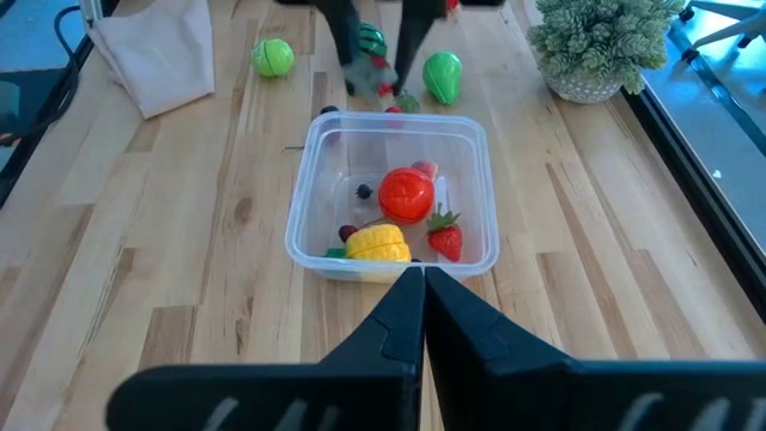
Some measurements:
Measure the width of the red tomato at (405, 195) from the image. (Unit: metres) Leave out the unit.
0.053
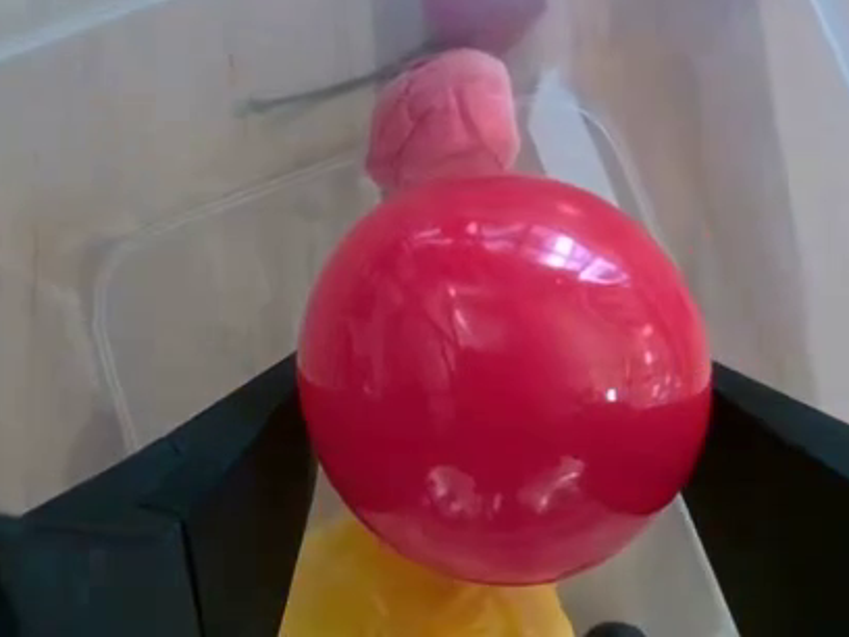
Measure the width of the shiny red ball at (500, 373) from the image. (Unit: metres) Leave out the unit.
0.049
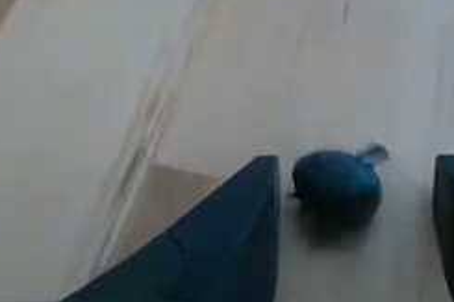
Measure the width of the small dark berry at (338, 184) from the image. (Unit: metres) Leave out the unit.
0.015
